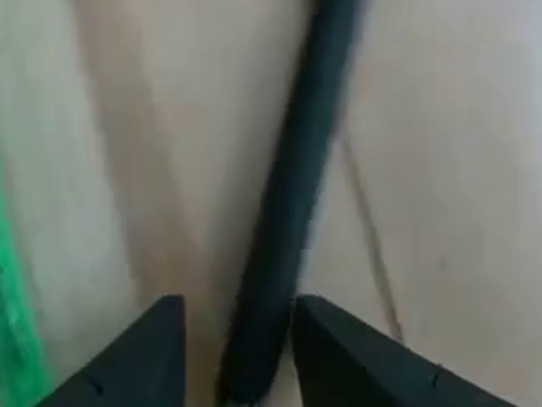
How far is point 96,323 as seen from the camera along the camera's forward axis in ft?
0.34

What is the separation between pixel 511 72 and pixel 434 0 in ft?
0.06

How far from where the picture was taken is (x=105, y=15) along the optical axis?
109 millimetres

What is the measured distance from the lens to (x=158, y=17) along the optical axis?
0.362 ft

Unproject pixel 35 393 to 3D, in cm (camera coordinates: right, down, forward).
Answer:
(-4.1, 3.3, 9.9)

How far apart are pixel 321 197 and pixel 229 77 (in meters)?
0.03

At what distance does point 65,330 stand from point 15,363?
0.01 meters

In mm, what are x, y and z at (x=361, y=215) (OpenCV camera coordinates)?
(16, 2, 112)

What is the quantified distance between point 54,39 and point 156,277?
0.05 meters

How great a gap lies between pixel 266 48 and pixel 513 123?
0.05 metres

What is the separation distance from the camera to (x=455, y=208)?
0.11 metres

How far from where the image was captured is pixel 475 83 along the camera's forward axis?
0.12 m

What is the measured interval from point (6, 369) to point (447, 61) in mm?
97

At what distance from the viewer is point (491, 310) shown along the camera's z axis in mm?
113

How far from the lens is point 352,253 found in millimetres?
111

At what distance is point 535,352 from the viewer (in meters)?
0.11

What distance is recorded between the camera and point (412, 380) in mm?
75

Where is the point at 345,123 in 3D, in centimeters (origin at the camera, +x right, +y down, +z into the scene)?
(1.3, -1.5, 11.3)
